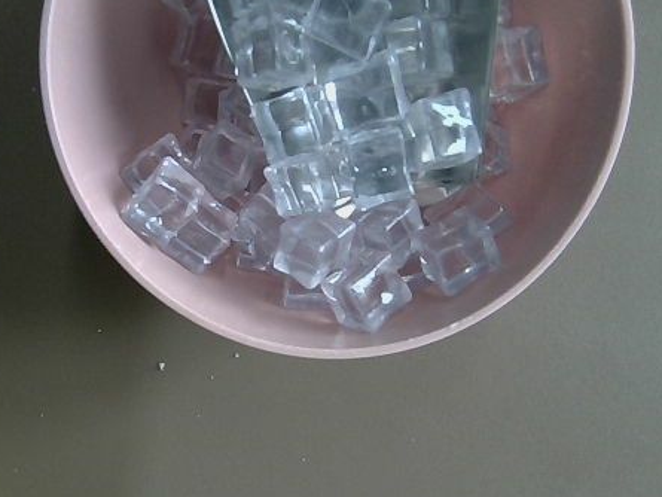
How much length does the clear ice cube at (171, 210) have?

Approx. 4.2 cm

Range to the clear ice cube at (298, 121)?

Approx. 24.4 cm

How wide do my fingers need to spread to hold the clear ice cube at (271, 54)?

Approx. 2.5 cm

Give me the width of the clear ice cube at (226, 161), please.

Approx. 2.6 cm

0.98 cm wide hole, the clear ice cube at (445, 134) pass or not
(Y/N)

N

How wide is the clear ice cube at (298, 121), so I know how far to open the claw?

Approx. 2.5 cm

